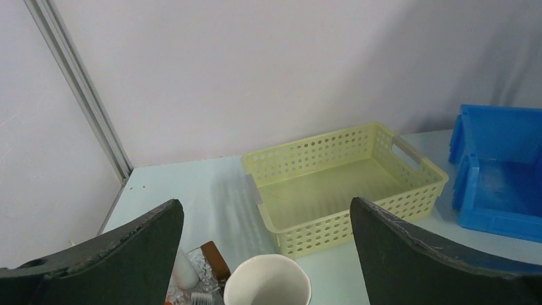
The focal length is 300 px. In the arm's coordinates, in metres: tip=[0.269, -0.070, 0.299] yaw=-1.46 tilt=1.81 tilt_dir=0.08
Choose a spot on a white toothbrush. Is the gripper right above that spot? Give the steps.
White toothbrush: at (201, 299)
Where the gripper would land: below the image
Gap right in the image ≈ -0.063 m
Gap up in the image ≈ 0.015 m
Image right, in the arm's axes = (cos(yaw), sin(yaw)) = (cos(-1.46), sin(-1.46)) = (0.111, -0.994)
Image up, in the arm's axes = (-sin(yaw), cos(yaw)) = (0.994, 0.111)
Move = gap right · image right + gap up · image up = -0.063 · (0.111, -0.994) + 0.015 · (0.994, 0.111) = (0.008, 0.064) m
Target = tip + move = (0.269, -0.070) + (0.008, 0.064) = (0.277, -0.006) m
Distance to move = √(0.008² + 0.064²) = 0.064 m
Lined up (within 0.02 m)? 0.064 ≥ 0.02, so no
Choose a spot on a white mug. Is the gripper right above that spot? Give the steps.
White mug: at (267, 286)
Where the gripper would land: below the image
Gap right in the image ≈ -0.024 m
Gap up in the image ≈ 0.075 m
Image right, in the arm's axes = (cos(yaw), sin(yaw)) = (cos(-1.46), sin(-1.46)) = (0.111, -0.994)
Image up, in the arm's axes = (-sin(yaw), cos(yaw)) = (0.994, 0.111)
Move = gap right · image right + gap up · image up = -0.024 · (0.111, -0.994) + 0.075 · (0.994, 0.111) = (0.072, 0.032) m
Target = tip + move = (0.269, -0.070) + (0.072, 0.032) = (0.341, -0.038) m
Distance to move = √(0.072² + 0.032²) = 0.079 m
Lined up (within 0.02 m)? 0.079 ≥ 0.02, so no
